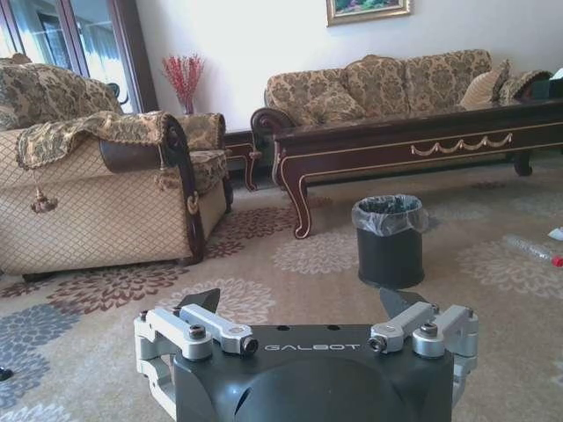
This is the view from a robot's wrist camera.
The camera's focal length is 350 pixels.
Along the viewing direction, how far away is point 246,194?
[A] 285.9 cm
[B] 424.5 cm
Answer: [A] 285.9 cm
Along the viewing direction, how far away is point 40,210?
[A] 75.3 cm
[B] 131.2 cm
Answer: [B] 131.2 cm
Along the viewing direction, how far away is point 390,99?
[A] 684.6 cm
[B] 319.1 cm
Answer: [B] 319.1 cm
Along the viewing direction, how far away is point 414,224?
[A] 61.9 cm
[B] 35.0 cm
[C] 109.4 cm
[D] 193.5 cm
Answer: [C] 109.4 cm
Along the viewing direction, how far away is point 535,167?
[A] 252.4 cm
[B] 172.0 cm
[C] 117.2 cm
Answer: [A] 252.4 cm
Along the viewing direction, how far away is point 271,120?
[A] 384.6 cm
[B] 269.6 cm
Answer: [B] 269.6 cm
